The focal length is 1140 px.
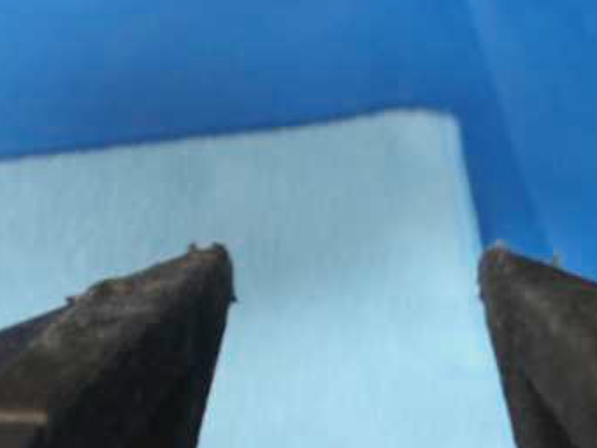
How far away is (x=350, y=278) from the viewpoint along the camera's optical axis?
347mm

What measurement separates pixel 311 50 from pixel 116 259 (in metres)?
0.10

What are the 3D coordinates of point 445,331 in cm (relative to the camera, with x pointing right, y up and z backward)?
(4.4, -3.2, -34.3)

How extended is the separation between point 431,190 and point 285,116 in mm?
53

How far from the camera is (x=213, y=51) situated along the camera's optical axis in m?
0.38

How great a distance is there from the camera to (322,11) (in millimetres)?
386

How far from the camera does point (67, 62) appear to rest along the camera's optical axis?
369 mm

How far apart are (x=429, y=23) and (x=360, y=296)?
10.4 centimetres

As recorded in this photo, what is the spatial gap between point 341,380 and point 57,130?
11.7 cm

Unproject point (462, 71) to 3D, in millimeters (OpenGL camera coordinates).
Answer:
(55, 52, -383)

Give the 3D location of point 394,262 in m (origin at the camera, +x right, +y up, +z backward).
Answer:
(0.029, -0.012, -0.350)

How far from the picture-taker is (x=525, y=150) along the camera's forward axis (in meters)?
0.37

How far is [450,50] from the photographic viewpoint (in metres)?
0.39

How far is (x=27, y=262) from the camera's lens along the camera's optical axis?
0.34 m

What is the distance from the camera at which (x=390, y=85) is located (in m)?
0.38

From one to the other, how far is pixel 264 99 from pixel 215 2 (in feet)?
0.13

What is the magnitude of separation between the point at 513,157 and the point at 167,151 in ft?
0.37

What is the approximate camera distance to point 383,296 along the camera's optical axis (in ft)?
1.13
